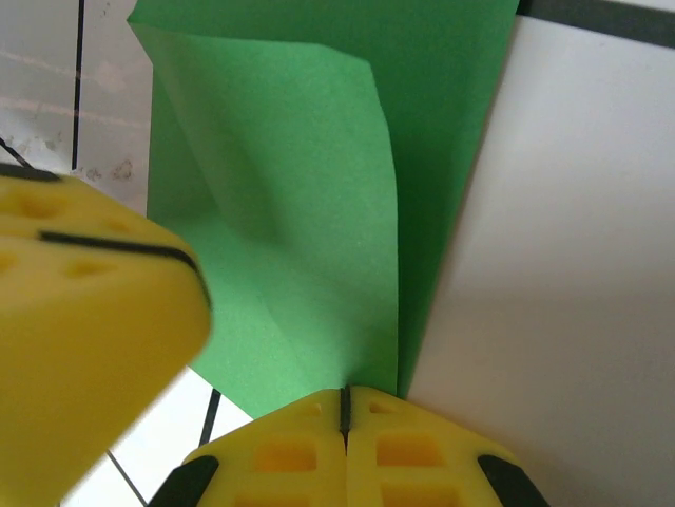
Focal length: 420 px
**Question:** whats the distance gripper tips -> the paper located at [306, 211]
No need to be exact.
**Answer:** I'd put it at 5 centimeters.

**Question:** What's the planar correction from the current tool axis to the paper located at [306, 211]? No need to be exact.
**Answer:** Move 1 centimeter left and 4 centimeters up.

